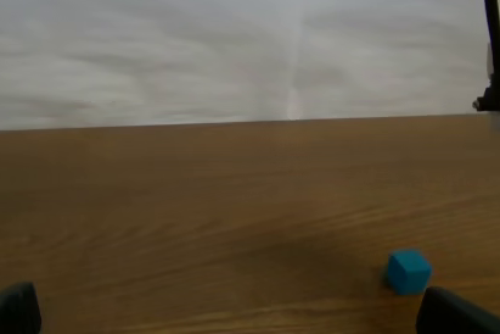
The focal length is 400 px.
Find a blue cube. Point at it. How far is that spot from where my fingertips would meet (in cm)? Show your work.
Where the fingertips would meet: at (224, 310), depth: about 9.6 cm
Blue cube: at (405, 272), depth: about 33.4 cm
Ahead = object depth - fingertip depth = 33.4 - 9.6 = 23.8 cm
Right of the fingertips: about 15.5 cm
Down from the fingertips: about 5.6 cm
Straight-line distance = sqrt(ahead^2 + right^2 + down^2) = sqrt(23.8^2 + 15.5^2 + 5.6^2) = 28.9 cm
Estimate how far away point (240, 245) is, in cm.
39.4
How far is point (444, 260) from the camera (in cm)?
38.8
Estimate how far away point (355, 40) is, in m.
0.645
